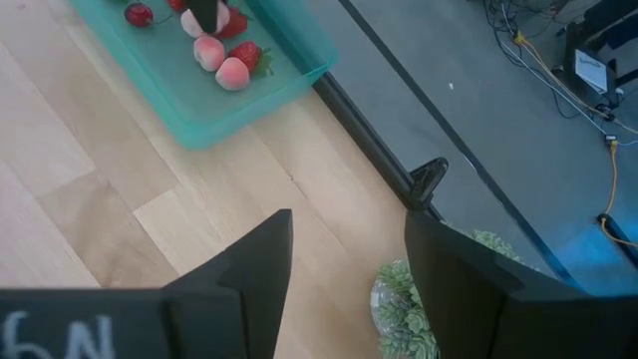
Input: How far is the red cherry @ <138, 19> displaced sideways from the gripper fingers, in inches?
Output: Left 7.6 inches
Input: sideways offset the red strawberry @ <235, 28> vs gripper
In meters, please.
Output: Left 0.104 meters
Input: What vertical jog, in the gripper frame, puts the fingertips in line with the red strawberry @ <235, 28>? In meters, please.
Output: Up 0.087 meters
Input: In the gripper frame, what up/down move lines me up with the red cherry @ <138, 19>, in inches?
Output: Up 3.6 inches
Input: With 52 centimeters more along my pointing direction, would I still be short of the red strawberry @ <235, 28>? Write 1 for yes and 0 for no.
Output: 0
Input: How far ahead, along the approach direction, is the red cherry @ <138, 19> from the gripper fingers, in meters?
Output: 0.261 meters
